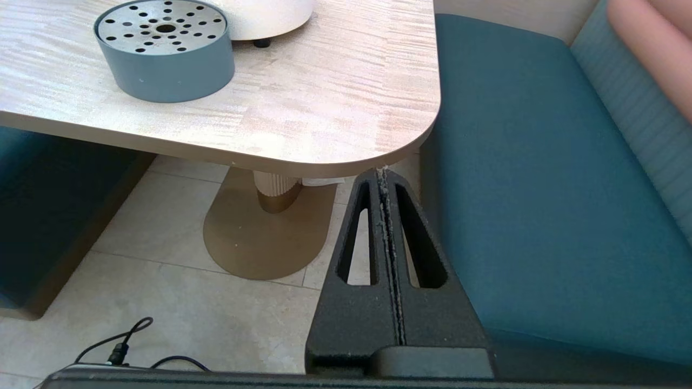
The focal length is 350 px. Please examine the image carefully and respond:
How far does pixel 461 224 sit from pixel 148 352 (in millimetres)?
809

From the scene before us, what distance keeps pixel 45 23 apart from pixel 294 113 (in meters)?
0.329

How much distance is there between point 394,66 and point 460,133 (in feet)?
1.585

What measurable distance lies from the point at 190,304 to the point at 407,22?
34.12 inches

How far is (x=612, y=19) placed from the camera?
3.426 feet

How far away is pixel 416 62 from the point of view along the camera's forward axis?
44.7 cm

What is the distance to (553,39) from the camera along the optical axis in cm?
125.9

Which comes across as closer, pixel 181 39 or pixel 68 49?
pixel 181 39

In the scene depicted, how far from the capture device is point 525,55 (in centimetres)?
115.7

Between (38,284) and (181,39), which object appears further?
(38,284)

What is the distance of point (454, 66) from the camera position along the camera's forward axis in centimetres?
106.4

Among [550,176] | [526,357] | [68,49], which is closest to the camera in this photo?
[68,49]

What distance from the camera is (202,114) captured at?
1.103ft

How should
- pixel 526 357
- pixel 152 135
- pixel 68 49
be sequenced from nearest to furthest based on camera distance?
1. pixel 152 135
2. pixel 68 49
3. pixel 526 357

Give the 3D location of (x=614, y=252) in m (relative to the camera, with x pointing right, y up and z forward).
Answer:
(0.537, -0.118, 0.685)

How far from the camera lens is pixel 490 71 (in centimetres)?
106.7

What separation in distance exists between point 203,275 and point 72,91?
0.750m

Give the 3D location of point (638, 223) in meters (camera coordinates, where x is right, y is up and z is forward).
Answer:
(0.632, -0.066, 0.741)

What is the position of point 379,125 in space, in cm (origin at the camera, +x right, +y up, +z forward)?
(3.5, 6.9, 35.6)

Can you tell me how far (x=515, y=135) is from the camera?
2.892ft

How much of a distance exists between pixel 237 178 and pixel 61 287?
572 mm

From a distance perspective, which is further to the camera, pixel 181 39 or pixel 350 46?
pixel 350 46

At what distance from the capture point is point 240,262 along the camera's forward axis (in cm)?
103.1
